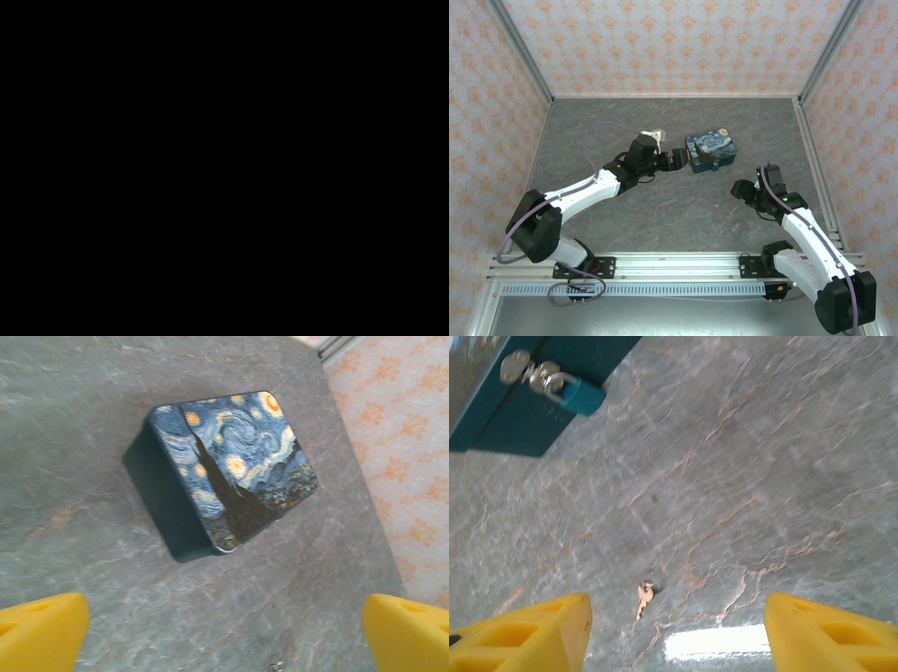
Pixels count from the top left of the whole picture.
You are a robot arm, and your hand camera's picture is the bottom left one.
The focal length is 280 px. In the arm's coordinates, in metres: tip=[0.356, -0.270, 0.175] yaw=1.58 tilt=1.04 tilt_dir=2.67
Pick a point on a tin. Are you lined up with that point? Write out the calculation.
Tin: pixel (232, 469)
Going straight down, the gripper lands at: (98, 616)
Gap right in the picture ≈ 0.071 m
Gap up in the picture ≈ 0.119 m
Picture right, in the arm's axes = (cos(yaw), sin(yaw)) = (cos(1.58), sin(1.58)) = (-0.009, 1.000)
Picture up, in the arm's axes = (-sin(yaw), cos(yaw)) = (-1.000, -0.009)
Move = gap right × picture right + gap up × picture up = 0.071 × (-0.009, 1.000) + 0.119 × (-1.000, -0.009) = (-0.120, 0.070) m
Target = tip + move = (0.356, -0.270) + (-0.120, 0.070) = (0.236, -0.200) m
Length of the move = √((-0.120)² + 0.070²) = 0.139 m
Lined up (within 0.02 m)? 0.139 ≥ 0.02, so no
